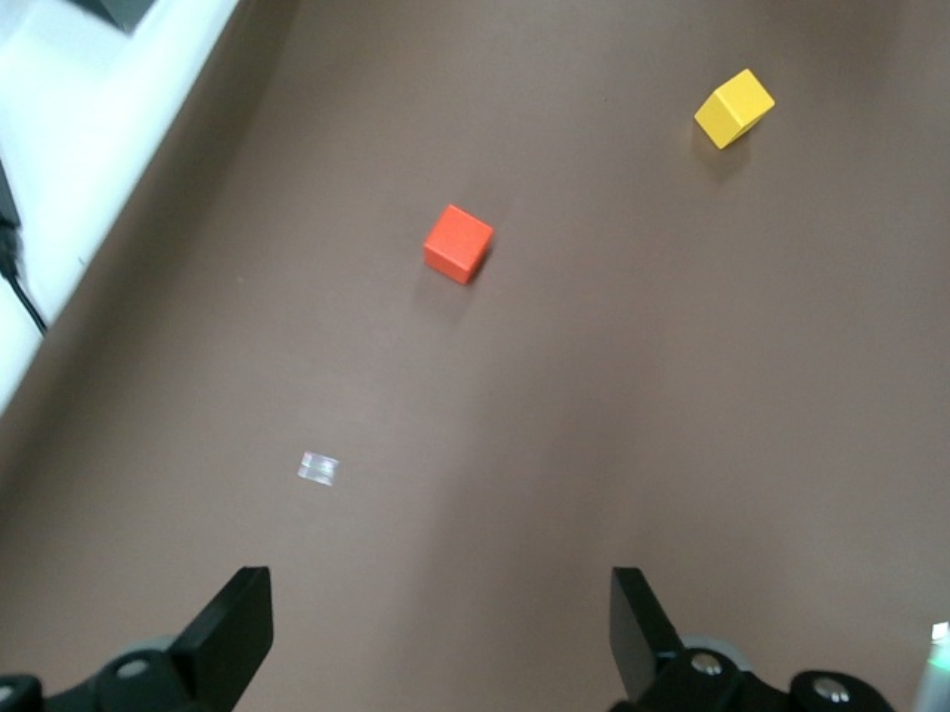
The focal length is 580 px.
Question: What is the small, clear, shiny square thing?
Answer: It looks like a small piece of clear plastic or tape lying on the brown surface.

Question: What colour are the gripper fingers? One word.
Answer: Black

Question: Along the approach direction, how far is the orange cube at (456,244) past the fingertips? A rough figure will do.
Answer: around 38 cm

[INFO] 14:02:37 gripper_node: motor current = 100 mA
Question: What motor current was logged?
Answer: 100 mA

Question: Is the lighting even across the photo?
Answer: No, the upper-left corner is very bright while the brown surface is dimmer with soft shadows.

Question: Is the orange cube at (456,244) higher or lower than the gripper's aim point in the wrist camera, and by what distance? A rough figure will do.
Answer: up: 14 cm

